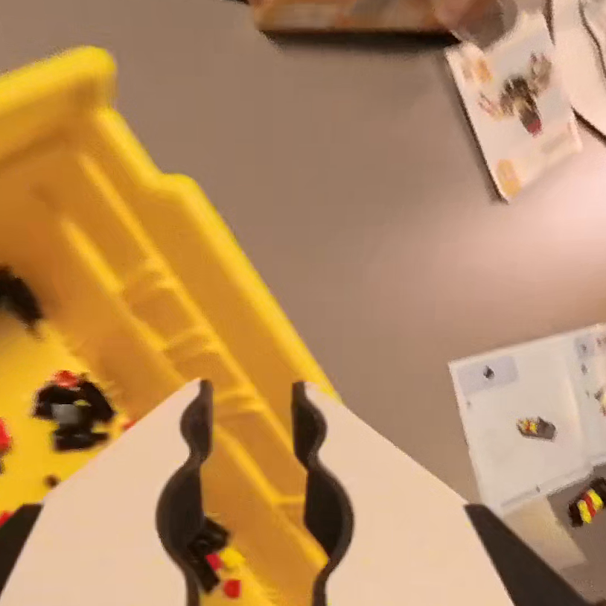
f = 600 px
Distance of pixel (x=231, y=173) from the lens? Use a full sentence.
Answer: The range from the camera to pixel (x=231, y=173) is 12.4 in.
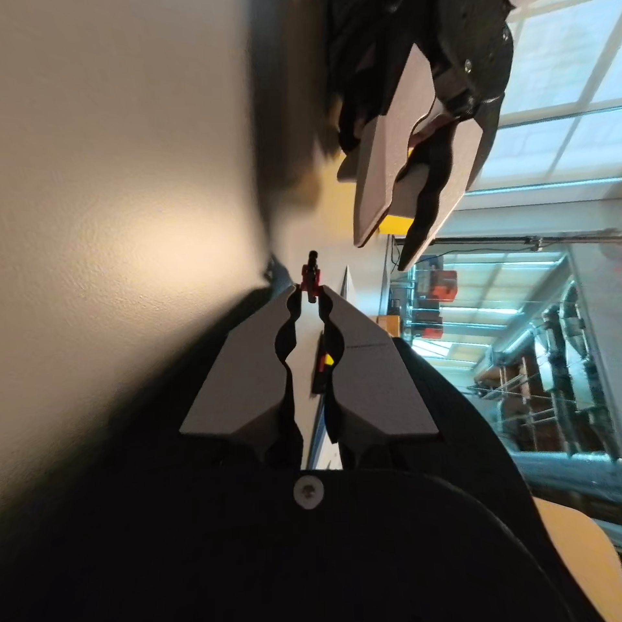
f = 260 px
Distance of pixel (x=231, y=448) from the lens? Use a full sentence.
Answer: The range from the camera to pixel (x=231, y=448) is 2.4 in.
